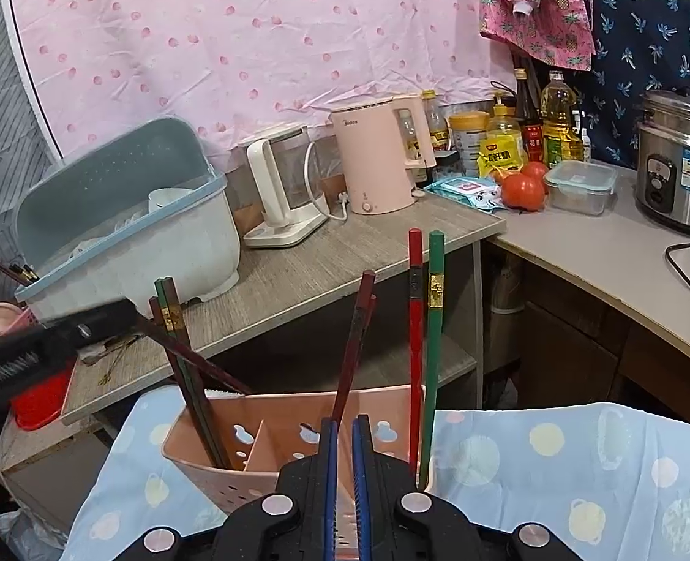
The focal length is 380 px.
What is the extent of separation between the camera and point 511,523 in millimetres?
244

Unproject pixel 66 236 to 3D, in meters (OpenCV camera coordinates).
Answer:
(-0.591, -0.118, 0.652)

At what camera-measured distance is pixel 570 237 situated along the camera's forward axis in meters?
0.583

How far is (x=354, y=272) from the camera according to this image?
579 millimetres

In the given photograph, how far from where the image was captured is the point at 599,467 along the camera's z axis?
24.8 centimetres

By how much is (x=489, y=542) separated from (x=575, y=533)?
0.859ft

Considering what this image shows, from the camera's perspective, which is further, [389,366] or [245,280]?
[389,366]

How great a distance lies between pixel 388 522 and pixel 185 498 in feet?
1.247

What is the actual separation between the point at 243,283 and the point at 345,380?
0.447m

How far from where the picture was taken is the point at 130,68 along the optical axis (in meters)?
0.601

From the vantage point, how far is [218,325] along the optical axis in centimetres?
54.0

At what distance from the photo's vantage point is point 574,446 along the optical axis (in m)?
0.273

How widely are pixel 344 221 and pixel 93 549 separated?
71.2cm

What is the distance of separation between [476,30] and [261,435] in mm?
1111

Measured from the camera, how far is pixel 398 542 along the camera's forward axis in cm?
6.2

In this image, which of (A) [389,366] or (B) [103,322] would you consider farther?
(A) [389,366]

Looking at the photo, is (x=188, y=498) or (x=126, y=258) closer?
(x=188, y=498)

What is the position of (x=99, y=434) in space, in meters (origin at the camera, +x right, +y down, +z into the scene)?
(-0.438, 0.255, 0.529)

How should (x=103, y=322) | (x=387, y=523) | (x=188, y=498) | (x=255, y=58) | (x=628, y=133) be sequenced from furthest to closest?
(x=628, y=133) > (x=255, y=58) > (x=188, y=498) > (x=103, y=322) > (x=387, y=523)

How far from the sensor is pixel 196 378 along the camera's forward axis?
267 millimetres

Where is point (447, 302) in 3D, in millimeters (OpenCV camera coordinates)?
(235, 48, 853)

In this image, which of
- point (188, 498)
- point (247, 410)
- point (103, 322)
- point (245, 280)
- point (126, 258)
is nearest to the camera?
point (103, 322)

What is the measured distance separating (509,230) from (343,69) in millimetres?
520
